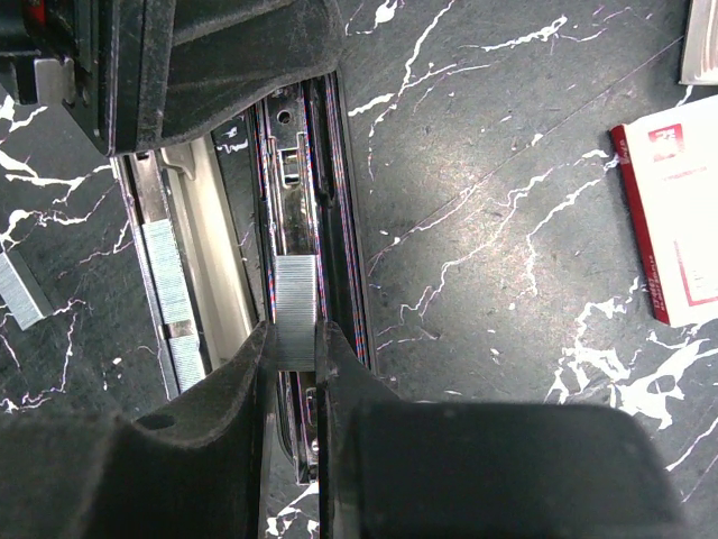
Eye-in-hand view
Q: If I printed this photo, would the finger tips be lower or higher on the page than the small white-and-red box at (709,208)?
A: Lower.
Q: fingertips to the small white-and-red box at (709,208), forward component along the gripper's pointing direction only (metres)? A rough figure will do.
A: ~0.03 metres.
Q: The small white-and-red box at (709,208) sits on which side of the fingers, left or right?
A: Right.
